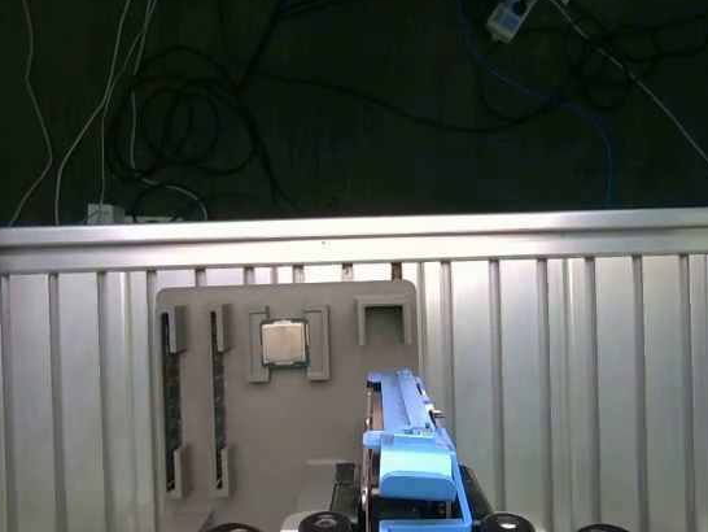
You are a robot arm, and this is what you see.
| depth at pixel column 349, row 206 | 1279 mm |
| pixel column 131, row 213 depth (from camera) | 1289 mm |
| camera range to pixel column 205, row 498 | 403 mm |
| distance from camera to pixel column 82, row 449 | 418 mm |
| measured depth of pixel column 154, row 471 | 417 mm |
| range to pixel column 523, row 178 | 1276 mm |
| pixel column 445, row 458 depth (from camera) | 123 mm |
